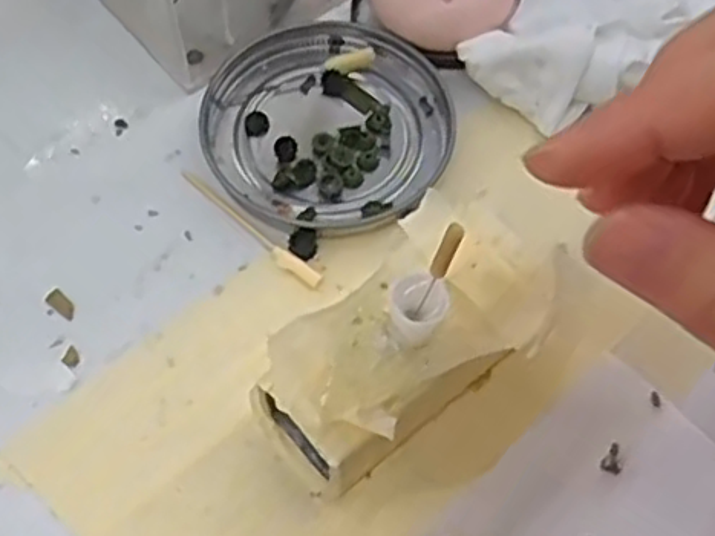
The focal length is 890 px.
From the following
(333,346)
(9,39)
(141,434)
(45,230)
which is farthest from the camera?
(9,39)

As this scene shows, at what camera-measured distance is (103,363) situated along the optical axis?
252 mm

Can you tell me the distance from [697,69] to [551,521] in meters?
0.131

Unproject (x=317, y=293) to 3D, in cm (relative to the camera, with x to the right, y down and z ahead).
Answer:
(-1.2, 0.8, 26.4)

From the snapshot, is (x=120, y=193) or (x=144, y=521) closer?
(x=144, y=521)

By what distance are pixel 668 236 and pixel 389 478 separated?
0.366 ft

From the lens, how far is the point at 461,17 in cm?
29.3

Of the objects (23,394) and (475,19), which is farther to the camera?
(475,19)

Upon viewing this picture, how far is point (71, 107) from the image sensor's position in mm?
294

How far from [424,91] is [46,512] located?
17.6 centimetres

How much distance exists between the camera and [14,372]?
0.819 ft

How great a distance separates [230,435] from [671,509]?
121 mm

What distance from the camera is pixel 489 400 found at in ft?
0.809

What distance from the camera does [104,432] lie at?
24.2 cm

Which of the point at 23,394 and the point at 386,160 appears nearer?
the point at 23,394

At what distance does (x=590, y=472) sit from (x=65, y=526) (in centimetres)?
14.1

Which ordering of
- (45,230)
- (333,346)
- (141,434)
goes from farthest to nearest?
(45,230)
(141,434)
(333,346)

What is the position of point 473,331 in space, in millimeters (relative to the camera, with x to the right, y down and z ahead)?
(29, 16, 224)

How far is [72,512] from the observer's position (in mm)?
231

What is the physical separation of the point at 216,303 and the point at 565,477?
11.1 cm

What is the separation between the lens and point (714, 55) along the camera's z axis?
15.2 centimetres

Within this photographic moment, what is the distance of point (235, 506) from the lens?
234mm

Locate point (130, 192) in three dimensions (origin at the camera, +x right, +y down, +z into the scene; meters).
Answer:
(-0.072, -0.024, 0.280)
